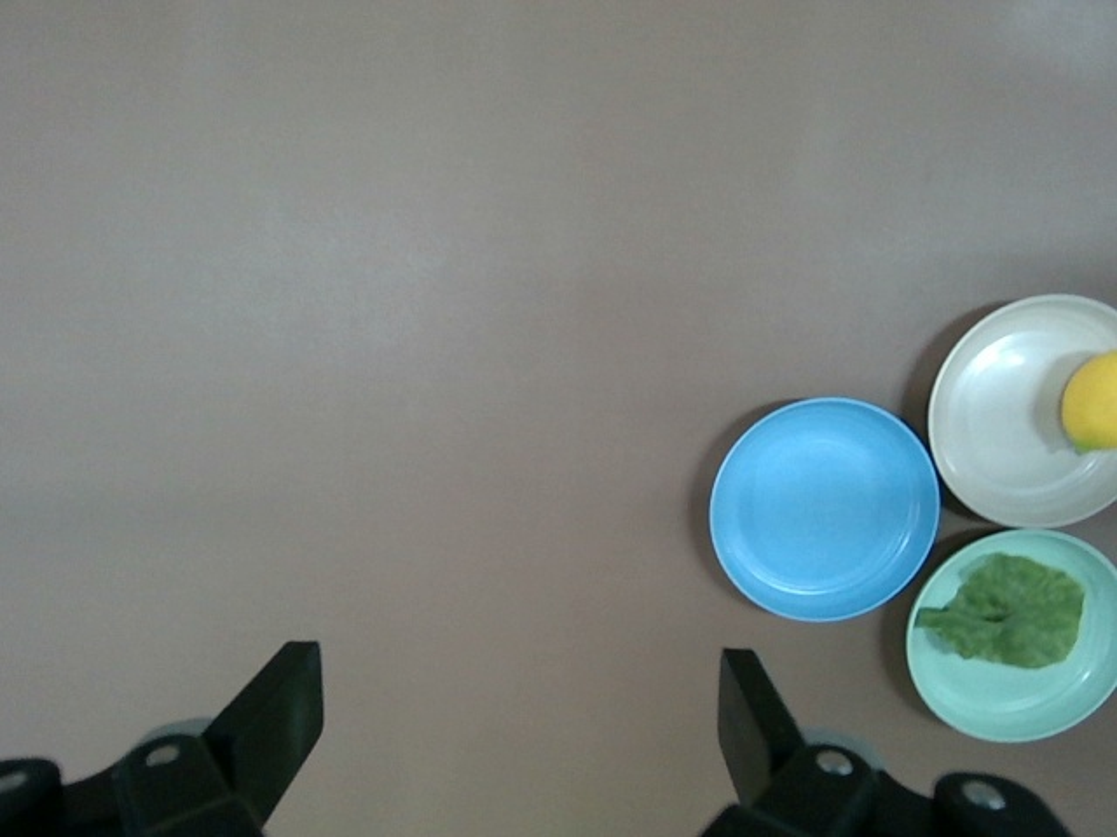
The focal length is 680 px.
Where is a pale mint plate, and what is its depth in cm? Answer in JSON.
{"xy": [990, 701], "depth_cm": 61.2}
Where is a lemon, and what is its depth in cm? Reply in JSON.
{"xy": [1091, 387], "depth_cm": 54.1}
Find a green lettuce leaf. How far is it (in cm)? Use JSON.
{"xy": [1014, 614], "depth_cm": 58.7}
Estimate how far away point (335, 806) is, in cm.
64.7
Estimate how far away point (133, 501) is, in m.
0.610
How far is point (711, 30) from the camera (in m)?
0.550
